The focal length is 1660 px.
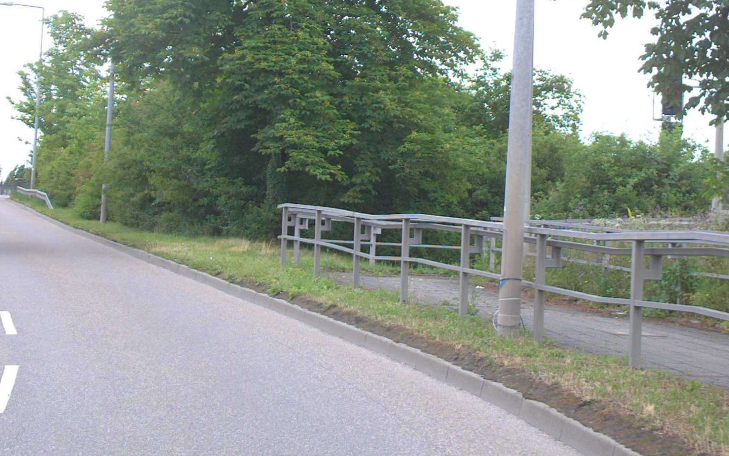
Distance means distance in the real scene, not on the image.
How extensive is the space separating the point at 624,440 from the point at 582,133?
31.2 meters

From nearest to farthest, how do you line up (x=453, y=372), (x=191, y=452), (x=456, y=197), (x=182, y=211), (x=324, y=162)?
1. (x=191, y=452)
2. (x=453, y=372)
3. (x=324, y=162)
4. (x=456, y=197)
5. (x=182, y=211)

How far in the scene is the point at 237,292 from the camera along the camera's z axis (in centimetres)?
2386

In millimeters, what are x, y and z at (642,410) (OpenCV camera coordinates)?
(1659, 1080, 9940)

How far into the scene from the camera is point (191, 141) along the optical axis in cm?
3985

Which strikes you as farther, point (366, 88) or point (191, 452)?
point (366, 88)

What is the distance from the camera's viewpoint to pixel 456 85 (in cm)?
3648

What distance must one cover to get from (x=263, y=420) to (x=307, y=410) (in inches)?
23.2

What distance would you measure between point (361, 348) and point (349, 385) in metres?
3.00

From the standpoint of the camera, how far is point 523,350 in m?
13.5

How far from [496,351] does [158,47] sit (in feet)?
75.6

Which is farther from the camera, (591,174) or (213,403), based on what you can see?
(591,174)

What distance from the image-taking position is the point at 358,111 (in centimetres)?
3992

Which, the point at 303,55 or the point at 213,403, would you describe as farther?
the point at 303,55

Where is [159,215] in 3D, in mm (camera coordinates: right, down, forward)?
(-5324, -308, 43047)

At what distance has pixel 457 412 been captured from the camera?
1155 centimetres

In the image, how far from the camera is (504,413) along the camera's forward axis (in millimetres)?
11462

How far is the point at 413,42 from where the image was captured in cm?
3571

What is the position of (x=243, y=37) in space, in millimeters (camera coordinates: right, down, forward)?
(-2624, -4115, 35955)

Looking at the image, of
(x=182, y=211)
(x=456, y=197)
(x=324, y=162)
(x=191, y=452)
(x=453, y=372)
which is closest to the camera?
(x=191, y=452)

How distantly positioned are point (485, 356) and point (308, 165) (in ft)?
67.5

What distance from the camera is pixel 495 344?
45.8 feet

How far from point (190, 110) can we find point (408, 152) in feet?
28.5
